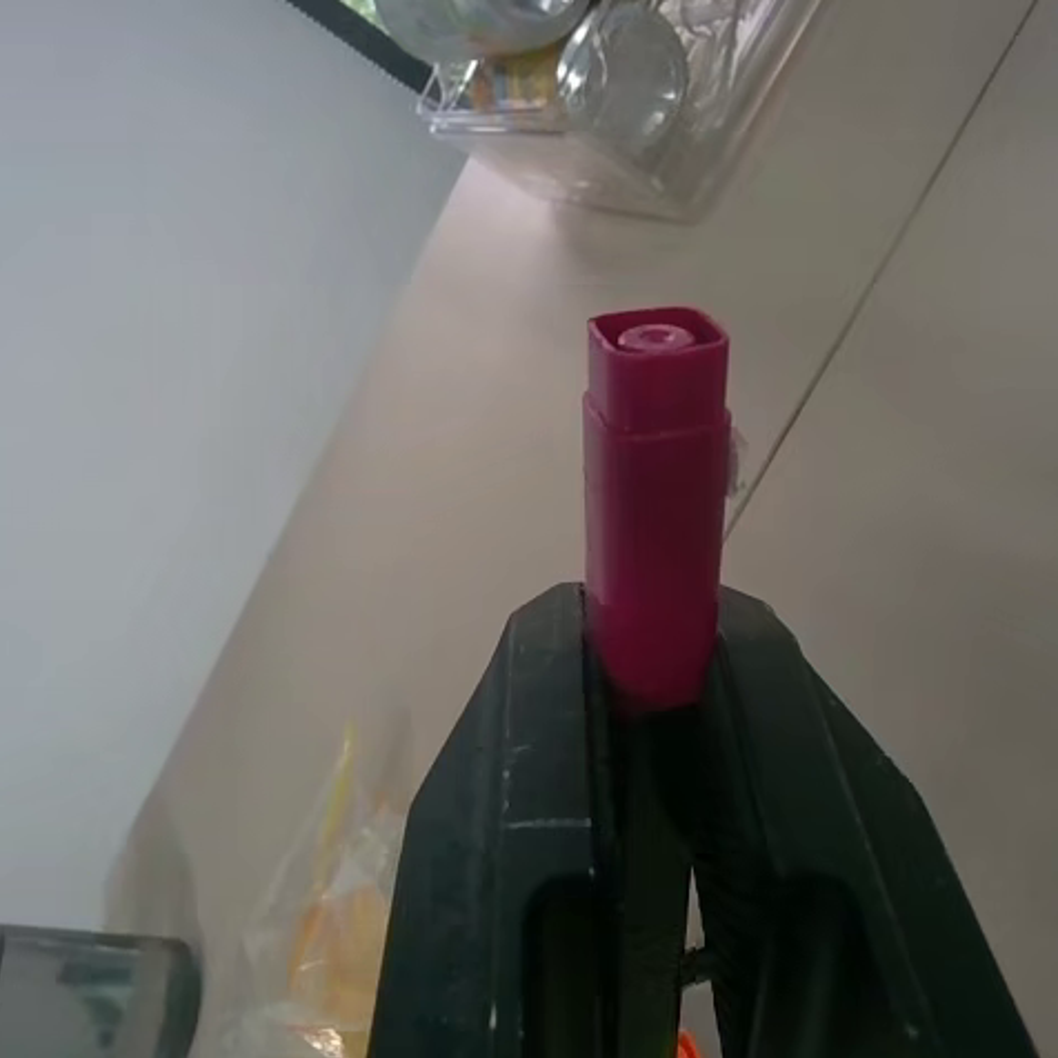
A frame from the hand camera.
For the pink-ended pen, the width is 0.4 in.
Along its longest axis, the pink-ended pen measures 1.3 in.
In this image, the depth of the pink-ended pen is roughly 2.6 in.
